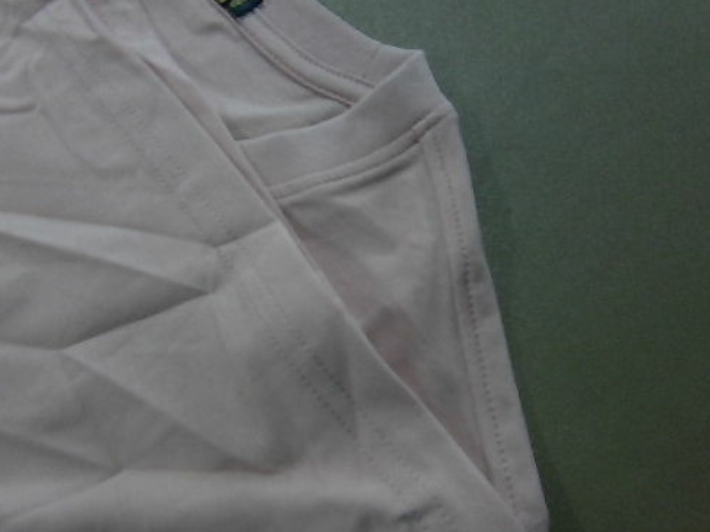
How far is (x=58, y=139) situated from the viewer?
20.8cm

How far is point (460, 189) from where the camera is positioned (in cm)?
19.2

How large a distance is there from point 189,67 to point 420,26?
0.074 metres

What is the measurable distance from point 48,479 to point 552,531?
0.131 m

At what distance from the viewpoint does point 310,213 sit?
0.193 m

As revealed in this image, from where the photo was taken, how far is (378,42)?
8.34 inches

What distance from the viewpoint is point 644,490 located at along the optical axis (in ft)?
0.537

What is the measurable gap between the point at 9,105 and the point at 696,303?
0.696ft

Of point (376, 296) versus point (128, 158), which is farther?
point (128, 158)

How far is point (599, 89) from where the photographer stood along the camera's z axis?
200 millimetres

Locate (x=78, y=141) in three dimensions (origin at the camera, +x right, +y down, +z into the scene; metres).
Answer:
(-0.086, -0.039, 0.208)

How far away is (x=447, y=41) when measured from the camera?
0.689 ft

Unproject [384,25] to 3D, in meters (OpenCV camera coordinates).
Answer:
(0.009, -0.076, 0.214)

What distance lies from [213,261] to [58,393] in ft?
0.185

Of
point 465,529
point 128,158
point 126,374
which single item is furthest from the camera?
point 128,158

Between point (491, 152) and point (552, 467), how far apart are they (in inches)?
3.49

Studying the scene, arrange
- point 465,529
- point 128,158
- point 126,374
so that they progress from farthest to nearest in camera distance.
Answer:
point 128,158 > point 126,374 > point 465,529

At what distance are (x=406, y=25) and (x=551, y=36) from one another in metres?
0.044

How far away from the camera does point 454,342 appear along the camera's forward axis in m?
0.178

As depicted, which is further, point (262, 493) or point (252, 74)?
point (252, 74)

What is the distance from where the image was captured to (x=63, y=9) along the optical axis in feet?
0.734

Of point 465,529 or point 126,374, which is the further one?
point 126,374

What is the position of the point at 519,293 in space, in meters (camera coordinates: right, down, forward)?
(0.044, 0.008, 0.183)
